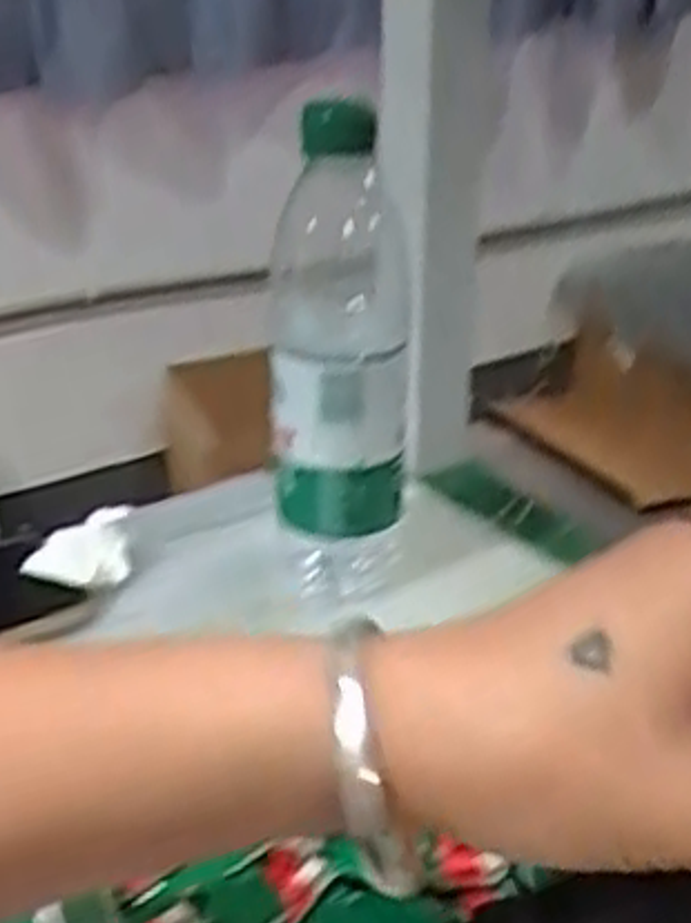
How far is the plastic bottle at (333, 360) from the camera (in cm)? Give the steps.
Edge pixels: (337, 98), (337, 623)
True size ≈ 23.8 cm
Apparent size = 623 - 98 = 525 px
Focal length ≈ 1270 px
Distance = focal length · true size / apparent size = 1270 · 23.8 / 525 = 57.6 cm
